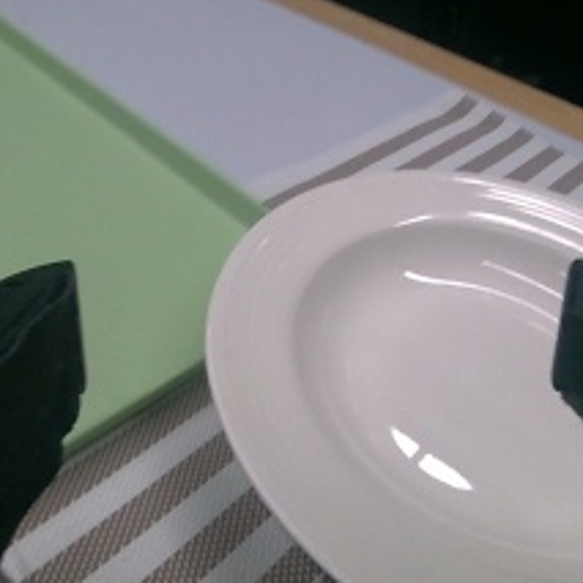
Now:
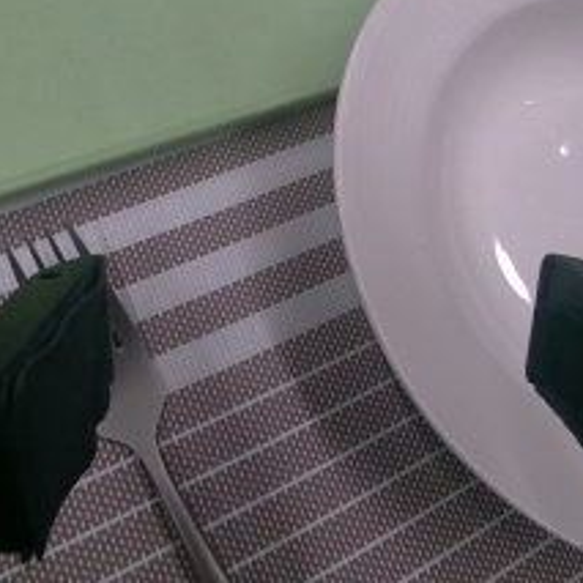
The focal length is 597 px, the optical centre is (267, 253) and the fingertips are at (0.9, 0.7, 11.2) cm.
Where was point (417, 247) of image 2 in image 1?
[316, 454]
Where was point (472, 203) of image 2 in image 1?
[357, 406]
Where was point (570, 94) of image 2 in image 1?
[397, 302]
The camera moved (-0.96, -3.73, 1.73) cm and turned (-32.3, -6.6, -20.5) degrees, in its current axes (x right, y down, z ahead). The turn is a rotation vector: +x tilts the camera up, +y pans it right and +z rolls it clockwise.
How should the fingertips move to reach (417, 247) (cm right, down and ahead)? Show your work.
In image 1: (316, 454)
Lens distortion: small
With the camera's turn undone = (316, 454) rotated by (32.3, 6.6, 20.5) degrees = (372, 132)
Parallax in y = 132 - 247 = -115 px
Pixels from centre = 132 - 253 = -121 px
Depth = (focal length * move down - pixels from centre * move ahead) / parallax = (597 * (-3.73) - (-121) * 1.73) / (-115) = (-2226.81 - (-209.33)) / (-115) = -2017.48 / (-115) = 17.5 cm
Right of the camera = (x - centre x) * depth / focal length = (417 - 267) * 17.5 / 597 = 4.4 cm
Down from the camera = (y - centre y) * depth / focal length = (247 - 253) * 17.5 / 597 = -0.2 cm
Offset = (right, down, depth) - fingertips = (4.4, -0.2, 17.5) - (0.9, 0.7, 11.2) = (3.5, -0.9, 6.3) cm
Is that point where the fingertips would close? no
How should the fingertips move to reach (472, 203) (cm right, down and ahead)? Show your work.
In image 1: (357, 406)
Lens distortion: small
With the camera's turn undone = (357, 406) rotated by (32.3, 6.6, 20.5) degrees = (430, 103)
Parallax in y = 103 - 203 = -100 px
Pixels from centre = 103 - 253 = -150 px
Depth = (focal length * move down - pixels from centre * move ahead) / parallax = (597 * (-3.73) - (-150) * 1.73) / (-100) = (-2226.81 - (-259.5)) / (-100) = -1967.31 / (-100) = 19.7 cm
Right of the camera = (x - centre x) * depth / focal length = (472 - 267) * 19.7 / 597 = 6.8 cm
Down from the camera = (y - centre y) * depth / focal length = (203 - 253) * 19.7 / 597 = -1.6 cm
Offset = (right, down, depth) - fingertips = (6.8, -1.6, 19.7) - (0.9, 0.7, 11.2) = (5.9, -2.3, 8.5) cm
Is that point where the fingertips would close? no
